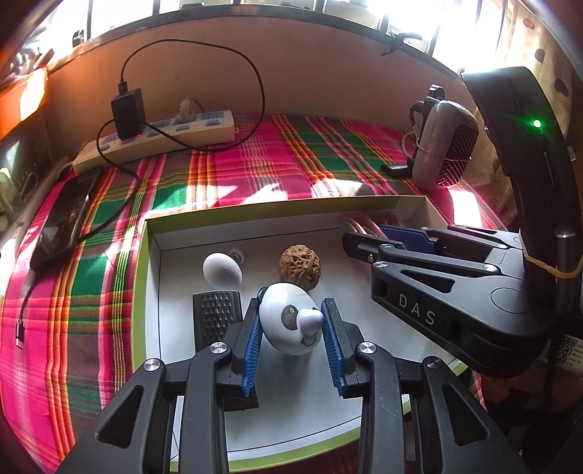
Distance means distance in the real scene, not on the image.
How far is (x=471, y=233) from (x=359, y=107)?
1.279ft

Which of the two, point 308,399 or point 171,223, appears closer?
point 308,399

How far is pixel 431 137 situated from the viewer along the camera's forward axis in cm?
21.0

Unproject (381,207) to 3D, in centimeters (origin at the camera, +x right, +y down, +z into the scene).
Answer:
(7.7, -3.5, 18.1)

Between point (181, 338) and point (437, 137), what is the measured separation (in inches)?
12.51

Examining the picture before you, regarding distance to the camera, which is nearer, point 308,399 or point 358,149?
point 308,399

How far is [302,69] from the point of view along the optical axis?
306mm

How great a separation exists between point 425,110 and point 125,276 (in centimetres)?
36.6

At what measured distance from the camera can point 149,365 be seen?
62 mm

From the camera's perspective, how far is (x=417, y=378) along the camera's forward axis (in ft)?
0.202

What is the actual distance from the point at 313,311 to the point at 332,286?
54mm

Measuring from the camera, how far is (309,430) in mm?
95

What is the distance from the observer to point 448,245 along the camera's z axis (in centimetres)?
12.7

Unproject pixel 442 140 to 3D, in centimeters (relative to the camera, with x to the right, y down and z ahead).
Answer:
(18.0, -12.7, 20.1)

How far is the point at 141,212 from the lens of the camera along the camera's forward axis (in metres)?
0.175

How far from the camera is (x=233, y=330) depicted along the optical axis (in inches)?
3.62

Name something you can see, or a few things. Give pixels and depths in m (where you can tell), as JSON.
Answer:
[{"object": "black ridged block", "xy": [217, 315], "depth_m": 0.109}, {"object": "black phone", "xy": [60, 222]}, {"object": "walnut", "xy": [300, 267], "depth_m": 0.134}, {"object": "white power strip", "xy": [153, 137], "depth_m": 0.226}]

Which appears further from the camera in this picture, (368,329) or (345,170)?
(345,170)
